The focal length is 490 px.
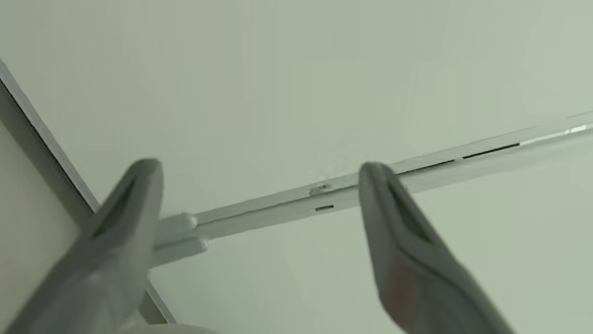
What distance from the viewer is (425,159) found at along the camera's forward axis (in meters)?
0.918

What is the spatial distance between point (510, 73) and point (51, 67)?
73.7cm

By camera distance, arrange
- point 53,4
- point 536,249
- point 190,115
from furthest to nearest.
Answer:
point 536,249 → point 190,115 → point 53,4

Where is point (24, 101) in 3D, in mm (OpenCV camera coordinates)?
(-444, -109, 767)

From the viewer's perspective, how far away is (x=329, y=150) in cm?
89.1

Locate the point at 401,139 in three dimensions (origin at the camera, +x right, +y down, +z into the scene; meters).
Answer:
(0.184, -0.048, 0.891)

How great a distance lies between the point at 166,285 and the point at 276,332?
29.6cm

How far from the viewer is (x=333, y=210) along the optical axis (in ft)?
3.167

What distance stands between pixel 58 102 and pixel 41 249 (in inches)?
10.94

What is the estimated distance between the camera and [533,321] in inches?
44.37

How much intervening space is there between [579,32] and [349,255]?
1.837ft

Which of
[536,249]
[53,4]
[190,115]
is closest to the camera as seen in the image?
[53,4]

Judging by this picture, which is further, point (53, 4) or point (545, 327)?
point (545, 327)

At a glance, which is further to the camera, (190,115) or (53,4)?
(190,115)

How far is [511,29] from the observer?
0.795 metres

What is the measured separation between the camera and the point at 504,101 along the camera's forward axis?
34.15 inches

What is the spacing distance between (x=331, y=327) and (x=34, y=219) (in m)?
0.695

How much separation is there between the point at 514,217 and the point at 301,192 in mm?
406

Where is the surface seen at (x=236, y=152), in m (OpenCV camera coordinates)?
(-0.106, -0.026, 0.871)

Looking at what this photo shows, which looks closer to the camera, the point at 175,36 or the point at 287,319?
the point at 175,36

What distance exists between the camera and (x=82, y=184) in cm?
86.5

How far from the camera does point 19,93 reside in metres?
0.759

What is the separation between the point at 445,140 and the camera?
90.2 cm
